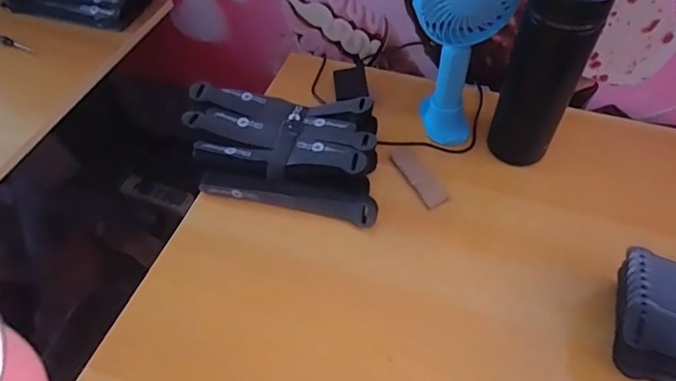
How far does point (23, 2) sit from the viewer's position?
73.2cm

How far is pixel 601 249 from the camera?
455mm

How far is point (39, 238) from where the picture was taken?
76.5 centimetres

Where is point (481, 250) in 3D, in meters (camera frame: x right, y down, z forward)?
(0.148, 0.062, 0.477)

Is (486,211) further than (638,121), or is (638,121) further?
(638,121)

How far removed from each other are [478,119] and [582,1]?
8.01 inches

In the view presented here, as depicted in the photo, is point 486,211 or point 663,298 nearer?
point 663,298

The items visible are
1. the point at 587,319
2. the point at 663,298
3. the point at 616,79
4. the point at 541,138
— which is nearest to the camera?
the point at 663,298

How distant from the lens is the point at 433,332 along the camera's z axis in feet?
1.497

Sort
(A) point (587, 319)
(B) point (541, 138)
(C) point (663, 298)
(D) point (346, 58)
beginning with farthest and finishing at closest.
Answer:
(D) point (346, 58)
(B) point (541, 138)
(A) point (587, 319)
(C) point (663, 298)

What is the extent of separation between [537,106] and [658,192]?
0.199 m

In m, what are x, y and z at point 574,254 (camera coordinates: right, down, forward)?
(0.237, 0.064, 0.460)

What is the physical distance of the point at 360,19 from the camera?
26.01 inches

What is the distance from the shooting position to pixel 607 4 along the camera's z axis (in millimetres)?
407

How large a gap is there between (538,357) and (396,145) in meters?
0.278

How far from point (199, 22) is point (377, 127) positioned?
40.4 cm

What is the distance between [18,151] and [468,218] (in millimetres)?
508

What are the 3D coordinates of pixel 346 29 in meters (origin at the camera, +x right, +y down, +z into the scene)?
(0.013, -0.233, 0.681)

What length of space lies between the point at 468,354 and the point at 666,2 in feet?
1.436

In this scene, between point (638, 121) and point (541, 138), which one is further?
point (638, 121)

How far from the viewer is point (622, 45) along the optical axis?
553 millimetres

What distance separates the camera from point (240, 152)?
1.752ft

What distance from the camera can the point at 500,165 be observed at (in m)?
0.556
